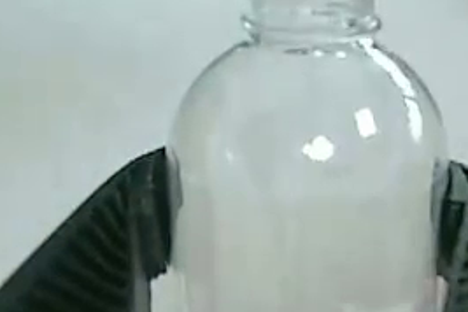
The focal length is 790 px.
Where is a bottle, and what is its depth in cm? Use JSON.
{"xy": [309, 163], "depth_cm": 11.7}
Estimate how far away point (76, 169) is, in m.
0.39
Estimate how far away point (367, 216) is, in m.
0.12
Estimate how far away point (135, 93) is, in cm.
44.5
